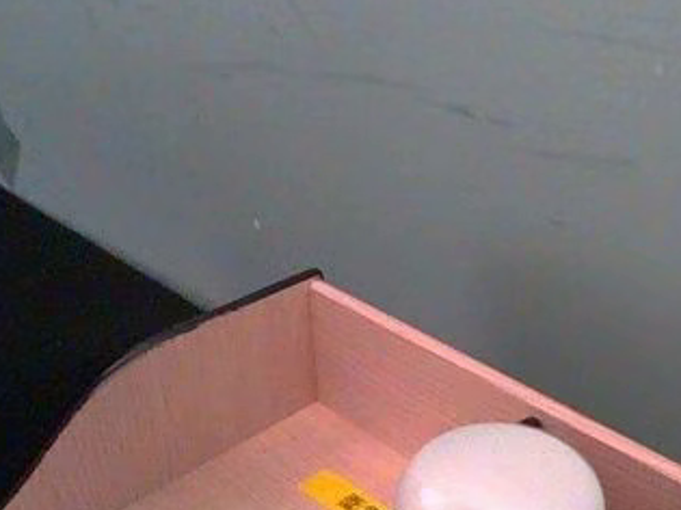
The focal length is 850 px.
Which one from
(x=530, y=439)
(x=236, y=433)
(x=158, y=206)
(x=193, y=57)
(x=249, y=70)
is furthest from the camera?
(x=158, y=206)

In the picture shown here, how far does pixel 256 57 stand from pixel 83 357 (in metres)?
0.213

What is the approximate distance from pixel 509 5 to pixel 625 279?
11.2 cm

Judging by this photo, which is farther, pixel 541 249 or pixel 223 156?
pixel 223 156

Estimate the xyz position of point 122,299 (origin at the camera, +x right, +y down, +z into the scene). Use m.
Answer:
(-0.144, 0.031, 0.592)

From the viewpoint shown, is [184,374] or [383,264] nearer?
[184,374]

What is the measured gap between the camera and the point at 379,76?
386 millimetres

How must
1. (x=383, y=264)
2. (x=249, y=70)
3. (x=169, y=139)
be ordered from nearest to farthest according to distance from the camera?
(x=383, y=264) → (x=249, y=70) → (x=169, y=139)

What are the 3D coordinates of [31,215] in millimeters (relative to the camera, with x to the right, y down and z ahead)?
(-243, -29, 720)

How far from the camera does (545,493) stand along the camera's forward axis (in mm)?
131

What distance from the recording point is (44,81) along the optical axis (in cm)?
64.4

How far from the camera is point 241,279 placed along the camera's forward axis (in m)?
0.539

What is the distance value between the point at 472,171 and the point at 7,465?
277 mm

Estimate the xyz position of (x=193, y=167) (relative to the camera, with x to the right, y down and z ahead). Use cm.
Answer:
(-8.6, -5.1, 53.3)

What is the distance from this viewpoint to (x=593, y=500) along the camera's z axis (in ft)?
0.436

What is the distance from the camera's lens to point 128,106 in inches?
22.25

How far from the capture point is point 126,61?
546mm

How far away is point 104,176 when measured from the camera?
2.059ft

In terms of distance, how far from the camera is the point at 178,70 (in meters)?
0.506

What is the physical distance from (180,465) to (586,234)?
0.572 ft

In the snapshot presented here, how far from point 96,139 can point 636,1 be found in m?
0.425

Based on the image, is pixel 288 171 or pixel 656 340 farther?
pixel 288 171

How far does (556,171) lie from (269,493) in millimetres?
162
